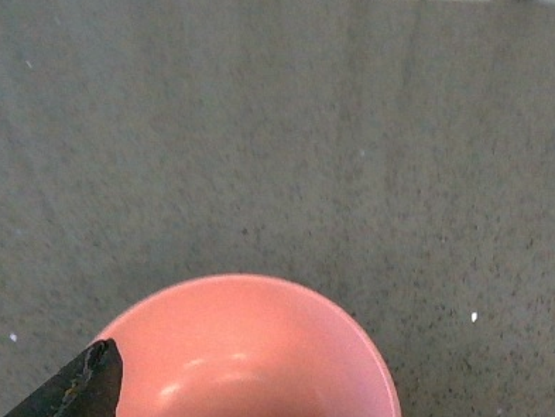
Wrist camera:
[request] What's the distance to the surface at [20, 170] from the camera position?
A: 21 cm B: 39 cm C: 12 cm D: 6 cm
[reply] B
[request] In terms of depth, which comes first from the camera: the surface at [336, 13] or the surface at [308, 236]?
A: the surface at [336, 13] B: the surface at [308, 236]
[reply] B
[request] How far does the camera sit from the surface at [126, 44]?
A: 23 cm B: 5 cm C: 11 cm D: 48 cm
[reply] D
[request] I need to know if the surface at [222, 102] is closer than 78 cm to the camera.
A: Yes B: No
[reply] A
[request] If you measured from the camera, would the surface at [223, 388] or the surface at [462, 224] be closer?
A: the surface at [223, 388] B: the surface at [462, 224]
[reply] A
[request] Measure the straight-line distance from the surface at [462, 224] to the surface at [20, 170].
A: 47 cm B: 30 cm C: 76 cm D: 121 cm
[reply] B
